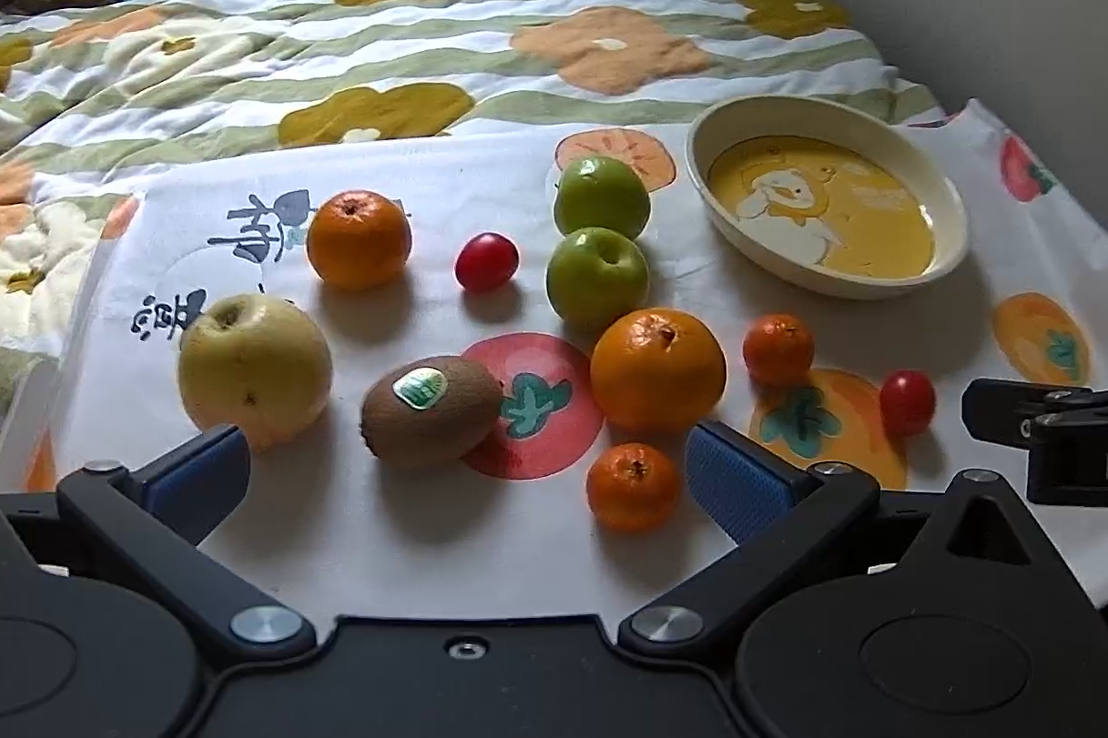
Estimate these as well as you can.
From the viewpoint of this photo, the kiwi at (431,409) is 27.8 centimetres away.
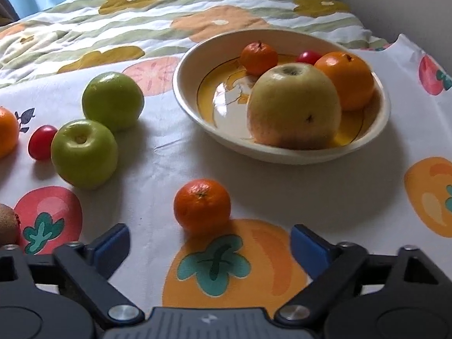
From the viewpoint of this photo, the little red fruit at (40,142) is 23.1 centimetres away.
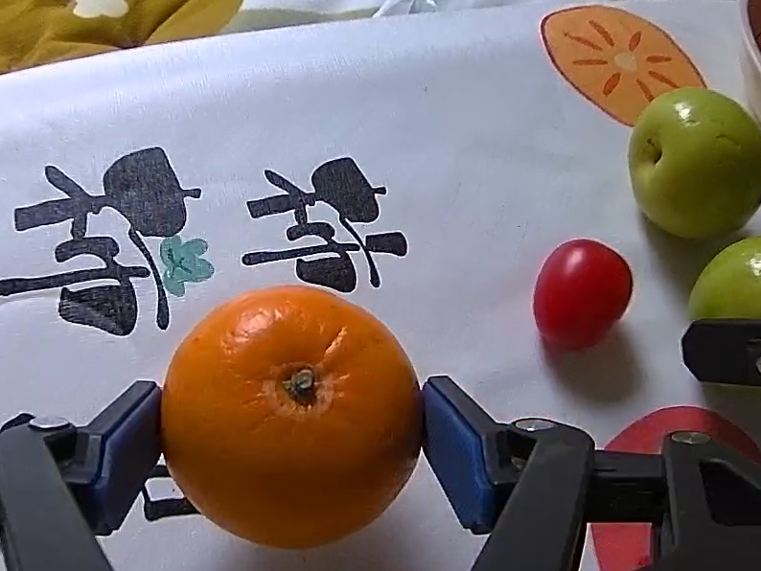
From the viewpoint of this photo, the large orange at (292,414) is 12.8 centimetres away.
